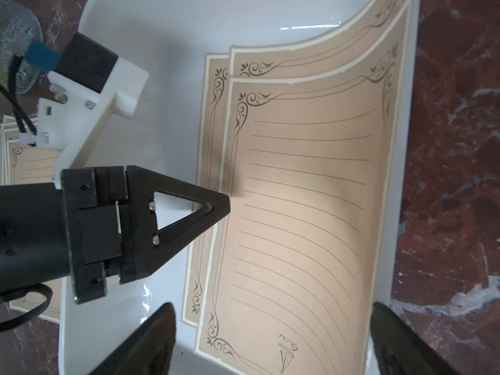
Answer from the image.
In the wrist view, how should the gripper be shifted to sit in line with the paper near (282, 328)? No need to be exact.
Right by 1 cm, then down by 10 cm

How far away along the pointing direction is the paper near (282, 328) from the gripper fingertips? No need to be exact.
Roughly 6 cm

